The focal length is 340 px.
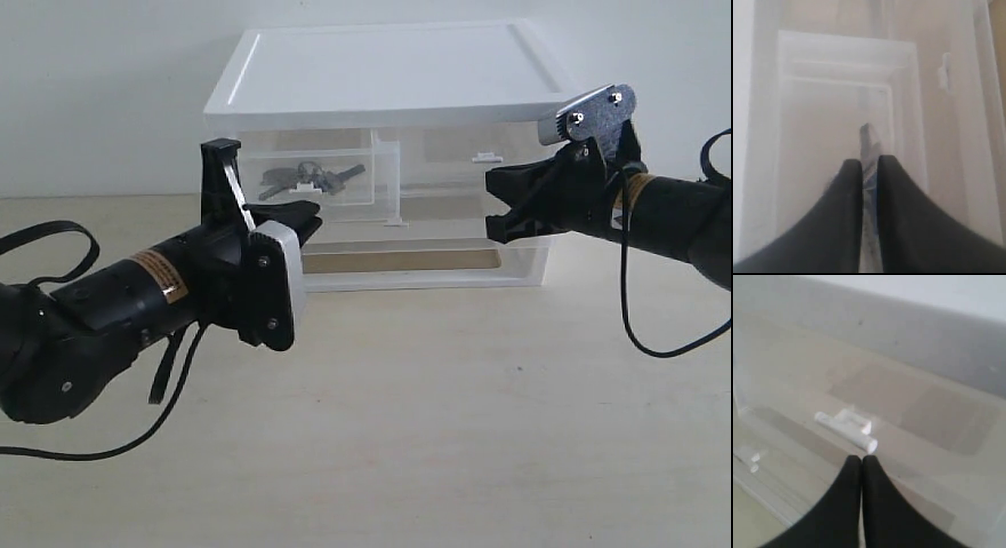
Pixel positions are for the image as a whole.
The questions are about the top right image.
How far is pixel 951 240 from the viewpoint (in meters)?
0.068

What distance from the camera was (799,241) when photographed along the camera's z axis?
0.071 metres

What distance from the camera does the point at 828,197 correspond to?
93mm

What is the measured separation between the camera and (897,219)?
0.080 meters

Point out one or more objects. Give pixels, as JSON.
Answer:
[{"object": "grey key", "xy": [865, 138]}]

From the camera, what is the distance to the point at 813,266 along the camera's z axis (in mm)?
59

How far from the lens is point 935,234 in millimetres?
71

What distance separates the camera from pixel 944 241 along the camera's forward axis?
0.221 ft

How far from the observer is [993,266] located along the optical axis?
0.055 m
